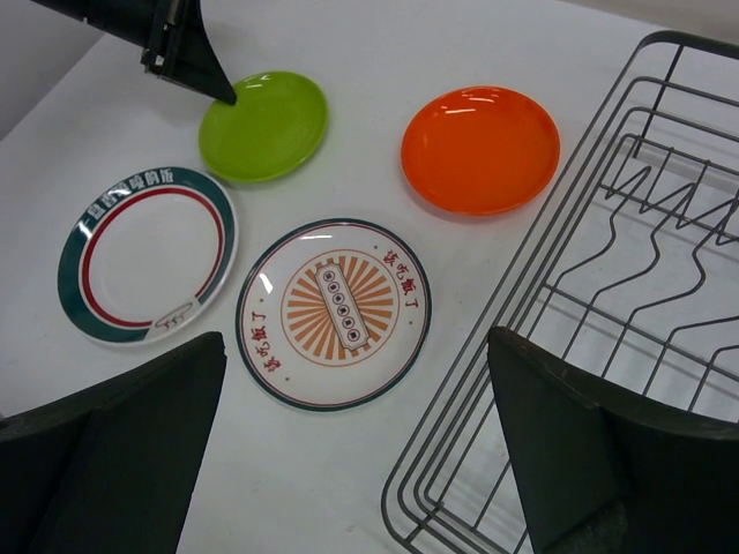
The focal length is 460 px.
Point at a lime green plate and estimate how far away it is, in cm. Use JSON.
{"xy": [258, 139], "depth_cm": 50.9}
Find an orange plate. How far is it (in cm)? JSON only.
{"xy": [480, 147], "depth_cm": 45.5}
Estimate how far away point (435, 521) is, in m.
0.339
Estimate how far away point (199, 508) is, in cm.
37.8
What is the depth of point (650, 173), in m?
0.418
